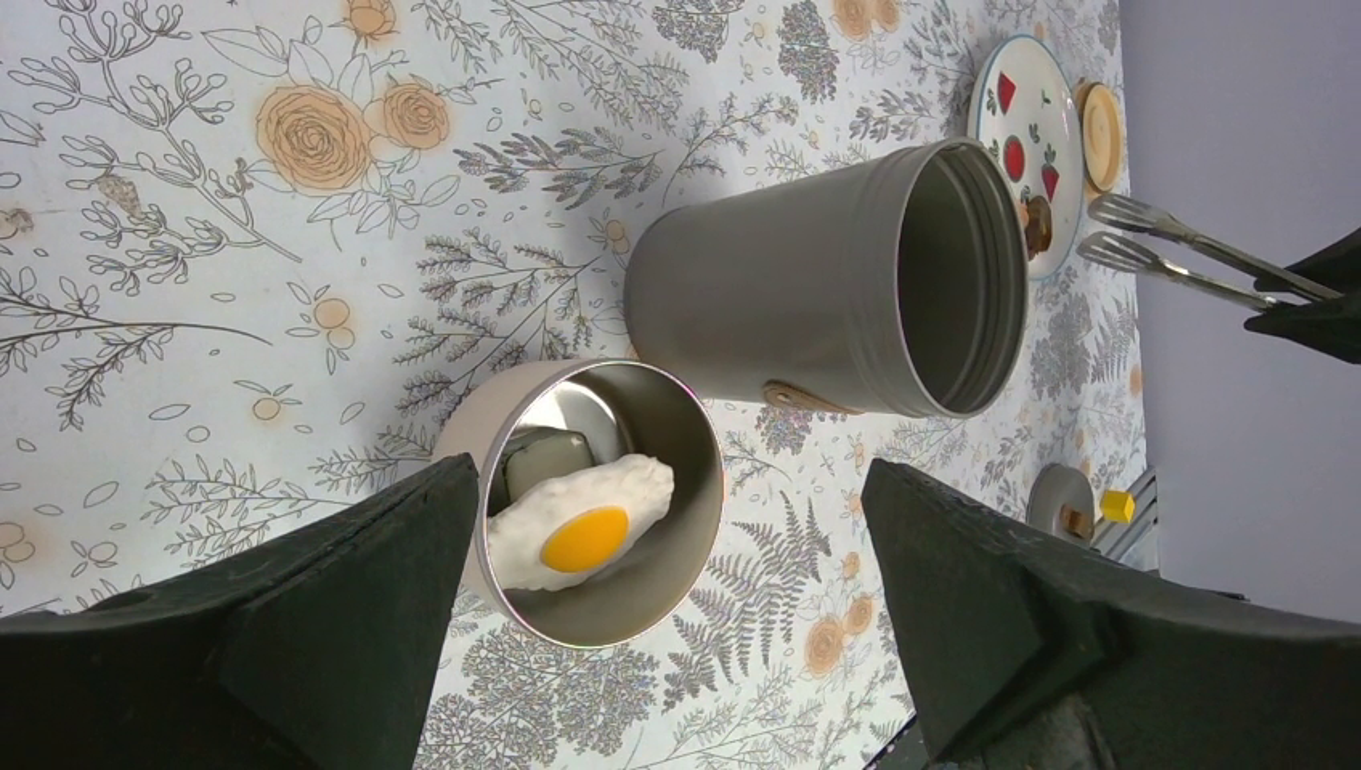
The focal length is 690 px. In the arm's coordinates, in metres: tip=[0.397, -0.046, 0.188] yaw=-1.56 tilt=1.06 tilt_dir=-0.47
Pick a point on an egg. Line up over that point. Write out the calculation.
Egg: at (583, 514)
Spot straight below the gripper: (410, 440)
Error right in the picture ≈ 0.052 m
Error up in the picture ≈ -0.029 m
Picture right, in the arm's axes = (cos(yaw), sin(yaw)) = (cos(-1.56), sin(-1.56)) = (0.011, -1.000)
Picture up, in the arm's axes = (-sin(yaw), cos(yaw)) = (1.000, 0.011)
Move = error right · picture right + error up · picture up = 0.052 · (0.011, -1.000) + (-0.029) · (1.000, 0.011) = (-0.028, -0.052) m
Goal = tip + move = (0.397, -0.046) + (-0.028, -0.052) = (0.369, -0.098) m
Distance to move = √((-0.028)² + (-0.052)²) = 0.059 m
Lined up before the move (within 0.02 m)? 0.059 ≥ 0.02, so no
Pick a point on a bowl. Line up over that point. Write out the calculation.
Bowl: at (612, 400)
Spot straight below the gripper: (410, 440)
Error right in the picture ≈ 0.091 m
Error up in the picture ≈ 0.017 m
Picture right, in the arm's axes = (cos(yaw), sin(yaw)) = (cos(-1.56), sin(-1.56)) = (0.011, -1.000)
Picture up, in the arm's axes = (-sin(yaw), cos(yaw)) = (1.000, 0.011)
Move = error right · picture right + error up · picture up = 0.091 · (0.011, -1.000) + 0.017 · (1.000, 0.011) = (0.018, -0.091) m
Goal = tip + move = (0.397, -0.046) + (0.018, -0.091) = (0.415, -0.137) m
Distance to move = √(0.018² + (-0.091)²) = 0.093 m
Lined up before the move (within 0.02 m)? 0.093 ≥ 0.02, so no
